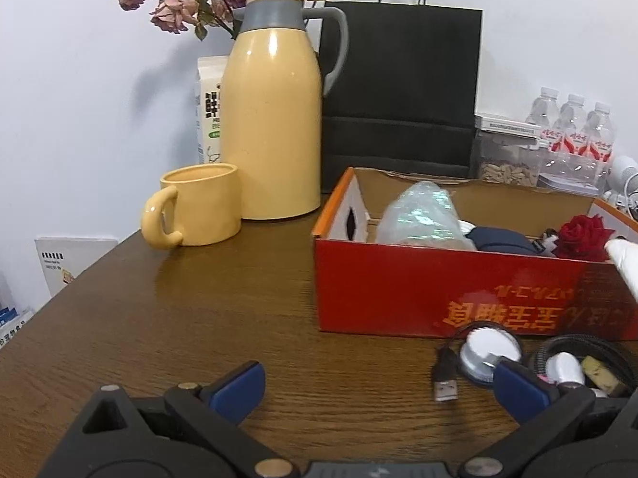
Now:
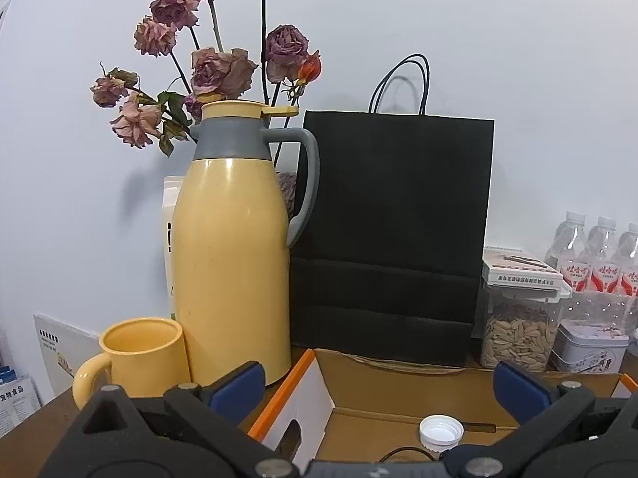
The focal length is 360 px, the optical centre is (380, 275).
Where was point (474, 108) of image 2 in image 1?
[466, 2]
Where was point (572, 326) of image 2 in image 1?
[550, 176]
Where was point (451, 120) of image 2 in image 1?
[447, 9]
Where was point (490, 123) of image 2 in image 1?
[479, 12]
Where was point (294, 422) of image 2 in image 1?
[351, 212]
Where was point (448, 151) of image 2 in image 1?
[446, 31]
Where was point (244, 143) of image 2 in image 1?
[286, 17]
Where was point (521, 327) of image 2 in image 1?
[508, 169]
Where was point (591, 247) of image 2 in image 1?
[563, 119]
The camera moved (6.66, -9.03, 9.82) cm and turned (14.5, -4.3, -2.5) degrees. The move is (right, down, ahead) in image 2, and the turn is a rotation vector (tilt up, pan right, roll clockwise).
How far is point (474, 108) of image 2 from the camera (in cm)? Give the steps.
In image 1: (466, 2)
Lens distortion: too large to triangulate
Depth ~ 50.8 cm
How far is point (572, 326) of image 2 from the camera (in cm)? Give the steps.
In image 1: (550, 176)
Lens distortion: too large to triangulate
Depth ~ 47.5 cm
